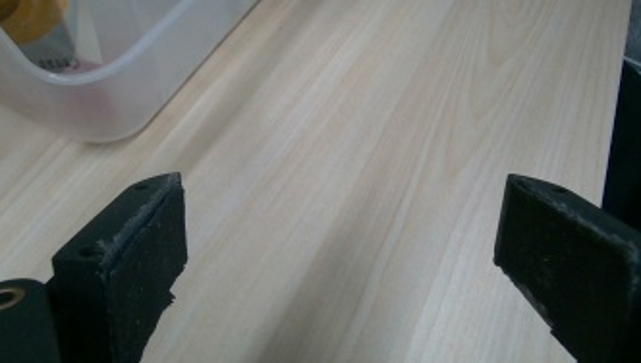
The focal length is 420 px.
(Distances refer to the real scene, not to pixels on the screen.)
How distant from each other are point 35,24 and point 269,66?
10.3 cm

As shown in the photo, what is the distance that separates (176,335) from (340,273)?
0.065m

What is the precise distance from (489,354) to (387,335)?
1.57 inches

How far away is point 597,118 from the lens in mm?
230

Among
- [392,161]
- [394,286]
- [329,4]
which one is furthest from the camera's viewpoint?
[329,4]

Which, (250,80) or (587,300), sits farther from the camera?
(250,80)

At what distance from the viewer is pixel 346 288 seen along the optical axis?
0.164 metres

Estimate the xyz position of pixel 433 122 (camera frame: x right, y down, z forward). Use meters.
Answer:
(0.056, -0.029, 0.210)

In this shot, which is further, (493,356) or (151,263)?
(493,356)

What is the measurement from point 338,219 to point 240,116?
0.066 meters

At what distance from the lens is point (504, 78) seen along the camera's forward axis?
23.3cm

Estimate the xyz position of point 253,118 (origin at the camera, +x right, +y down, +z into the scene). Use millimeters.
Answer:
(-31, -29, 195)

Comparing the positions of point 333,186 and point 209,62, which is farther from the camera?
point 209,62

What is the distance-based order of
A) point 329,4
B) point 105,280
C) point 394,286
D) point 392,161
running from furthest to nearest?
1. point 329,4
2. point 392,161
3. point 394,286
4. point 105,280

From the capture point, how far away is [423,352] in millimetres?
158

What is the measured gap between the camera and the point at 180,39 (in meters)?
0.161

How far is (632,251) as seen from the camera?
0.067 m

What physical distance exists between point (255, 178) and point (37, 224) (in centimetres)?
8.5

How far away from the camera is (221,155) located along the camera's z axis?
183 millimetres

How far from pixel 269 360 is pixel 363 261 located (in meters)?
0.052

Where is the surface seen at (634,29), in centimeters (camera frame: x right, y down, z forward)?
(97.2, -47.1, 131.6)

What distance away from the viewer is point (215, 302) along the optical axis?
0.154 metres

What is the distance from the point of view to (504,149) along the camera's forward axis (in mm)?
210
